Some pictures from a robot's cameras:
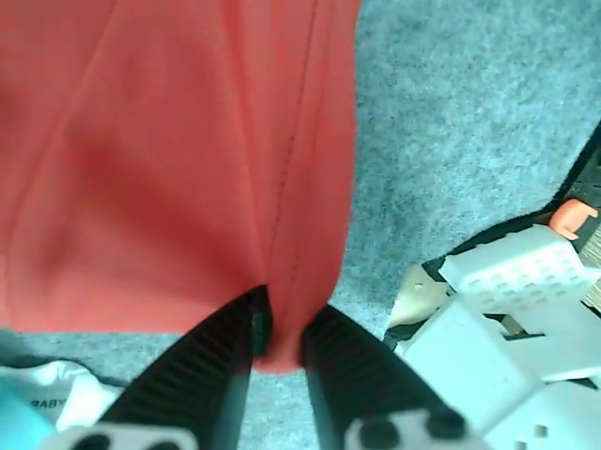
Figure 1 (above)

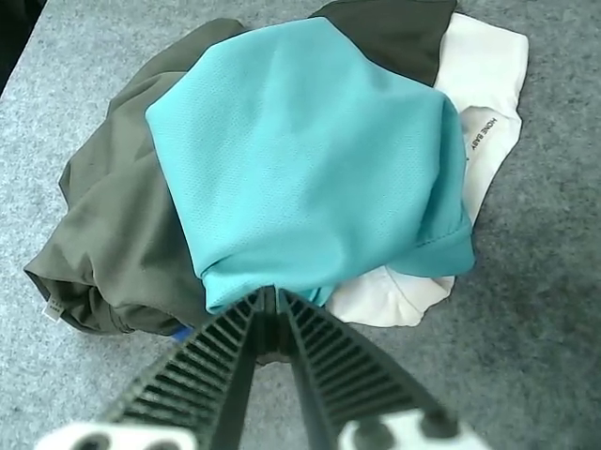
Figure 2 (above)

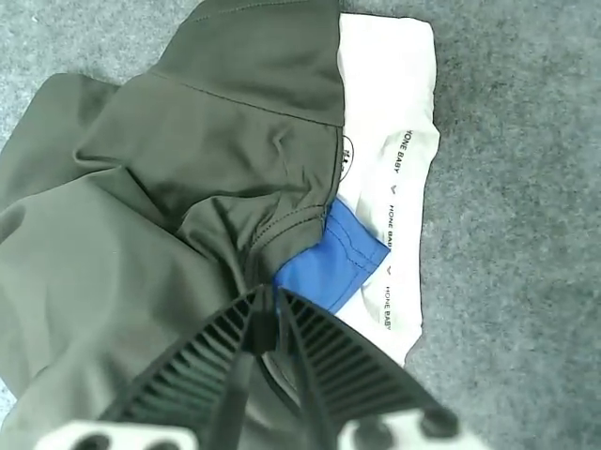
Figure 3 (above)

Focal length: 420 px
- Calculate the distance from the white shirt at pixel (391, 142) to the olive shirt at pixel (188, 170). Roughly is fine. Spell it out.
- Twelve centimetres.
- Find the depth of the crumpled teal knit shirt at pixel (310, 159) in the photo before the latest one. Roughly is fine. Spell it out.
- Twenty centimetres.
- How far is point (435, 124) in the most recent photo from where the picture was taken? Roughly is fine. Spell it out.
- Twenty-five centimetres.
